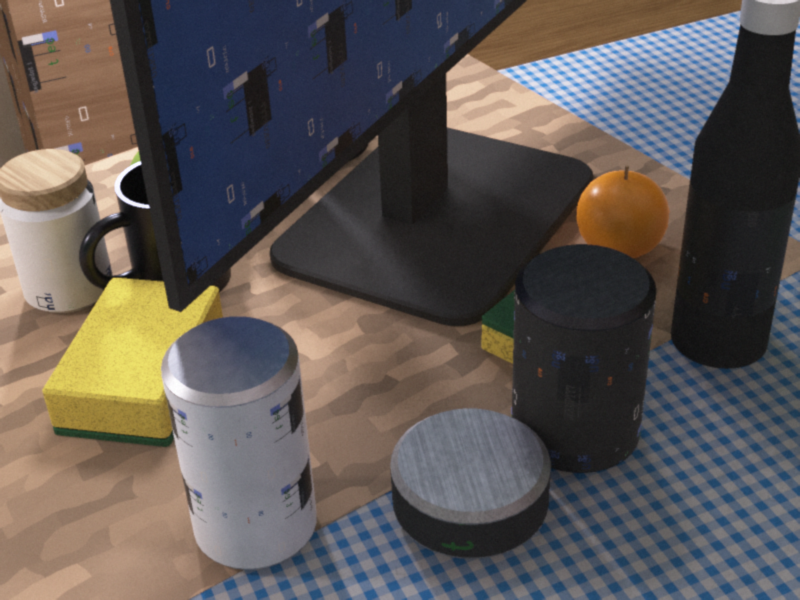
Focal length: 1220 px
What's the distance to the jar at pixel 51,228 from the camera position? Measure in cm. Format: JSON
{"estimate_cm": 76.8}
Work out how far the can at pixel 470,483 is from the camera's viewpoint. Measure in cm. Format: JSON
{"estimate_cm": 62.9}
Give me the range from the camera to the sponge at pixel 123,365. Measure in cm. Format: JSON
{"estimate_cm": 71.3}
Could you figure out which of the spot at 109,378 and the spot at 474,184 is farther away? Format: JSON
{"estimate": "spot at 474,184"}
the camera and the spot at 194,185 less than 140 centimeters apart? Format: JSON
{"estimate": true}
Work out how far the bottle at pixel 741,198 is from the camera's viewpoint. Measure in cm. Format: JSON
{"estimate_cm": 67.3}
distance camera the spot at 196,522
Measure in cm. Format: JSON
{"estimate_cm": 62.6}
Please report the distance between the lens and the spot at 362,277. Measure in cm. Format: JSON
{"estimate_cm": 81.8}
